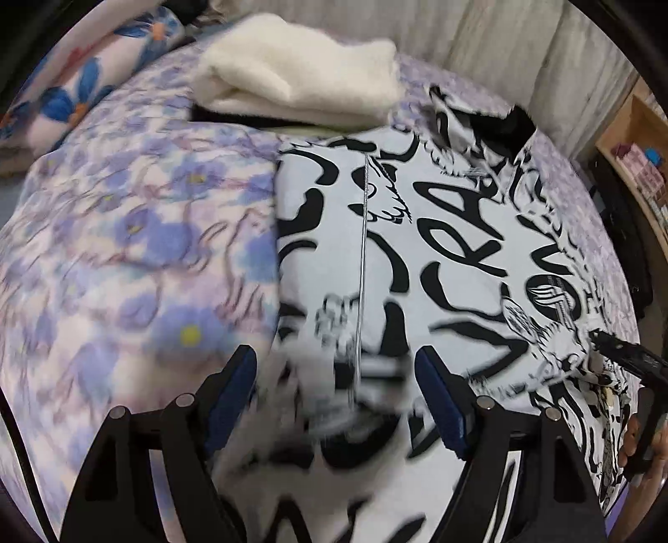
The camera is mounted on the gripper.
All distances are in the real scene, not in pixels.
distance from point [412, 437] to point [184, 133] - 38cm.
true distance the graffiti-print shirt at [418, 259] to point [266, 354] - 13cm.
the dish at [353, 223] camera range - Dish not visible.
